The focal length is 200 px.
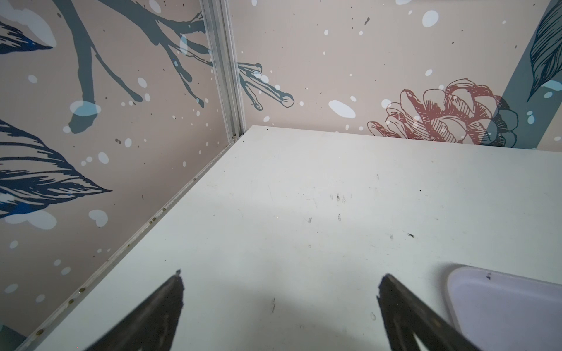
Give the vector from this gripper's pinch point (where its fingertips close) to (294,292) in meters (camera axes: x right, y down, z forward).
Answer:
(0.015, 0.061, 0.099)

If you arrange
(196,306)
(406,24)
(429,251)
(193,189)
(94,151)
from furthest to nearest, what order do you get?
(406,24)
(193,189)
(94,151)
(429,251)
(196,306)

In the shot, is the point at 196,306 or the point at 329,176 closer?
the point at 196,306

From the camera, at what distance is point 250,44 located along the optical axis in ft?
1.447

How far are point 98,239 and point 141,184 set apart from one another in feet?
0.291

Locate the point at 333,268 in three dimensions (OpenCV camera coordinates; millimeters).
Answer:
(57, 97, 210)

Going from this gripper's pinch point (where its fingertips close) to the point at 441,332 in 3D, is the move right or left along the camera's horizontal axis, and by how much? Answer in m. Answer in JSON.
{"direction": "right", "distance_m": 0.052}

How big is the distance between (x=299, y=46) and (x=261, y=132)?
7.56 inches

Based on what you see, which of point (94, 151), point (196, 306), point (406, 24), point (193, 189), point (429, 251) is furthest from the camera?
point (406, 24)

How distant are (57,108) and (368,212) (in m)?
0.389

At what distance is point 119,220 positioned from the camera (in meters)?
0.295

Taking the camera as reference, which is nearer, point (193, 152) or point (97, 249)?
point (97, 249)

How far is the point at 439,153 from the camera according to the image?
0.374 m

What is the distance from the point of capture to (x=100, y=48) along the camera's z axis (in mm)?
249

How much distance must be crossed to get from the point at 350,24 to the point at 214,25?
10.91 inches

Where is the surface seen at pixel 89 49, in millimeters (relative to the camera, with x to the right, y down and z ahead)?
(-231, -138, 239)

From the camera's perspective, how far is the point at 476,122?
0.391 meters

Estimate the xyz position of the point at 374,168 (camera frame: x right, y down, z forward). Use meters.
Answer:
(0.167, -0.005, 0.348)

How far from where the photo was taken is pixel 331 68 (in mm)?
421

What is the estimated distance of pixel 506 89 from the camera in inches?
13.97

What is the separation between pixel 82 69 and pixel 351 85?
0.439 metres

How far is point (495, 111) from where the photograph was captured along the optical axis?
374 millimetres

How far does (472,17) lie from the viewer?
325 millimetres

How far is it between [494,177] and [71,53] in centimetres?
60.1

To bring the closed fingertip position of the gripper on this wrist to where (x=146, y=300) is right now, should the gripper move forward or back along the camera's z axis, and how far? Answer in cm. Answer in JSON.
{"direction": "back", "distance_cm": 1.9}

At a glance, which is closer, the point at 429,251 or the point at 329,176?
the point at 429,251

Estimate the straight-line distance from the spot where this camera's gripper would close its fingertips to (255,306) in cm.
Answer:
11.7
